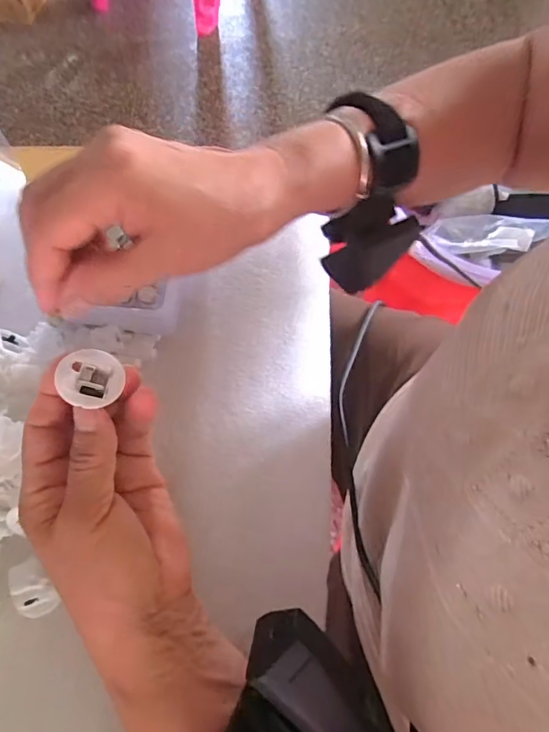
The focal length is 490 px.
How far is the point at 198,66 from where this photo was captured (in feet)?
5.020

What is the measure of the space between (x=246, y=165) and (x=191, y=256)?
0.049m

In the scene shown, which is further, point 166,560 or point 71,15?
point 71,15

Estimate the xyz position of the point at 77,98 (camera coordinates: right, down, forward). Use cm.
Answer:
(-61.4, -82.2, 139.9)

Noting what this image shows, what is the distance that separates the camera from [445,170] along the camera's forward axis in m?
0.319

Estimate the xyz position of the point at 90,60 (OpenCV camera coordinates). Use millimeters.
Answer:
(-622, -1013, 1507)

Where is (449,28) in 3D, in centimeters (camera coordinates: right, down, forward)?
(49.3, -99.9, 143.2)

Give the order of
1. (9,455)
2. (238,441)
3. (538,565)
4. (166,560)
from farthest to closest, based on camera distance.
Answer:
(238,441) > (9,455) > (166,560) > (538,565)

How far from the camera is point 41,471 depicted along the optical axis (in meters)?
0.237

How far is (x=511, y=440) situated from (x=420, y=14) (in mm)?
1646

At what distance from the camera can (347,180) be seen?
0.843ft

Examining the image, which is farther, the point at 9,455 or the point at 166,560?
the point at 9,455

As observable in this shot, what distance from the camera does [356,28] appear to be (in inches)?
62.81

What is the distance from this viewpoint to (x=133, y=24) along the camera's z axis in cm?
154.1

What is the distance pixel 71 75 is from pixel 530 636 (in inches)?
72.60

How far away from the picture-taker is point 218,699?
228 mm

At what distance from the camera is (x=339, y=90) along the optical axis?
1417 mm

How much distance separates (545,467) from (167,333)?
0.231 meters

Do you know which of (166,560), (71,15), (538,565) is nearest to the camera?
(538,565)

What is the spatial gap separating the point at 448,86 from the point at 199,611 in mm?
320

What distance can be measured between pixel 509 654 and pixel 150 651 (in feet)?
0.471

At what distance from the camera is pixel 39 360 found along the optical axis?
30.1 centimetres

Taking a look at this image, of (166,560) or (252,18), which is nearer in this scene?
(166,560)
